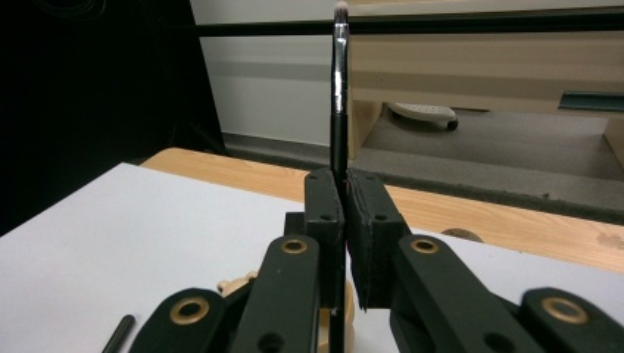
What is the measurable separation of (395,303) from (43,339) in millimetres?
363

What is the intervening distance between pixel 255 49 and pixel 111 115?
67.9cm

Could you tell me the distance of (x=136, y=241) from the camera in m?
0.388

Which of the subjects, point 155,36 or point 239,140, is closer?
point 155,36

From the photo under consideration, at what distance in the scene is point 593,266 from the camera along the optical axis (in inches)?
12.47

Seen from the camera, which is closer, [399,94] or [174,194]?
[174,194]

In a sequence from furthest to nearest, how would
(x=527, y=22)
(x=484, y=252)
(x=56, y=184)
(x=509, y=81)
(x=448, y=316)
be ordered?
(x=509, y=81)
(x=56, y=184)
(x=527, y=22)
(x=484, y=252)
(x=448, y=316)

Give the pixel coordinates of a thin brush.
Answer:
(339, 111)

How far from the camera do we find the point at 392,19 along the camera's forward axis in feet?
3.241

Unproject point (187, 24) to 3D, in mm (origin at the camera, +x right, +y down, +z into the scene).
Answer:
(-524, -644, 1347)

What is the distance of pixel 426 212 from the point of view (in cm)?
40.8

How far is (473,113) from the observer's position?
6.420 feet

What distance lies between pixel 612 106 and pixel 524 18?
0.553 m

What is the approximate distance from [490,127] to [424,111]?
0.386m

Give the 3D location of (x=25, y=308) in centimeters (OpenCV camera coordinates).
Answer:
(-29.0, 13.4, 32.3)

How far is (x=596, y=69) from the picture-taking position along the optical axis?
41.05 inches

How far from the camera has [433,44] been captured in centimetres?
121.7

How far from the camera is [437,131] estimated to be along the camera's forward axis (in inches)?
71.52
